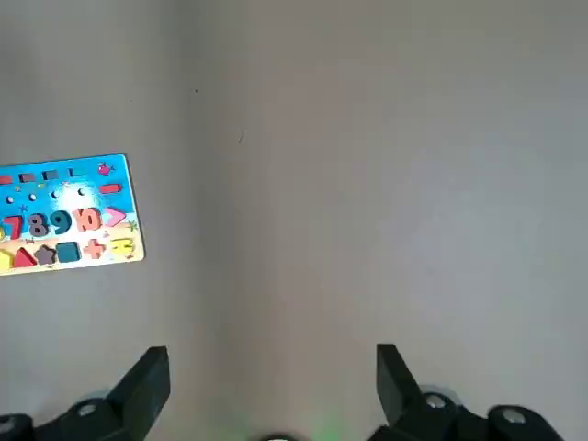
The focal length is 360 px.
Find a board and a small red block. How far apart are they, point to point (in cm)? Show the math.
Board: pixel (68, 211), depth ≈ 58.5 cm
Small red block: pixel (23, 259), depth ≈ 60.0 cm
Gap across the image ≈ 11.9 cm
Depth gap = 60.0 − 58.5 = 1.5 cm
Total distance = √(gap across the image² + depth gap²) = √(11.9² + 1.5²) = 12.0 cm
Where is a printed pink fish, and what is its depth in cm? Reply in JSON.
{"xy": [105, 170], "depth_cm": 57.3}
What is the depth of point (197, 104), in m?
0.556
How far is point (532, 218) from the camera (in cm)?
58.6
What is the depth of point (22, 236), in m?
0.593
